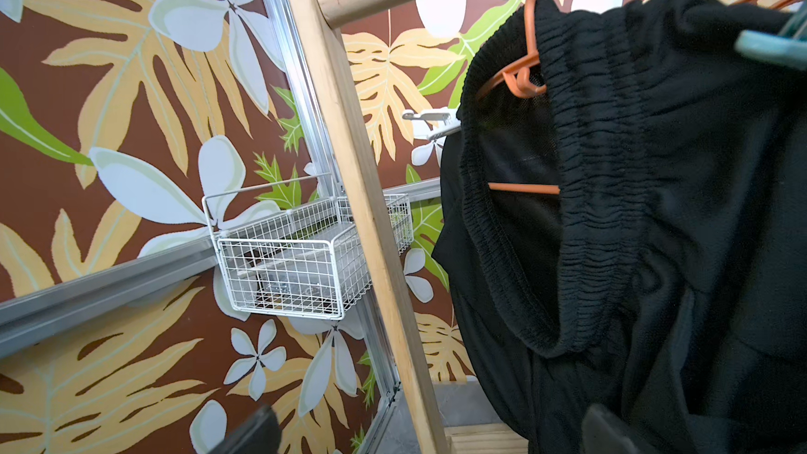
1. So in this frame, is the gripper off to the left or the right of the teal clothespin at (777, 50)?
left
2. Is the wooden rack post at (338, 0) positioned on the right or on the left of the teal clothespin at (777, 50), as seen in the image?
left
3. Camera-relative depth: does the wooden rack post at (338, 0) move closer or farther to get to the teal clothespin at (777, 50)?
closer
